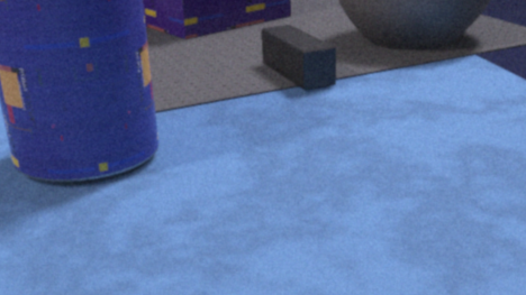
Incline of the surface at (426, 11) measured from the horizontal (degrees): 69
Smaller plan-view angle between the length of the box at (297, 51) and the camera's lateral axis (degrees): 69
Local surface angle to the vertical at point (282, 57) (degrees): 0
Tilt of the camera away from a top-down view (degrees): 68
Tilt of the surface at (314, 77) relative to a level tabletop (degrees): 90
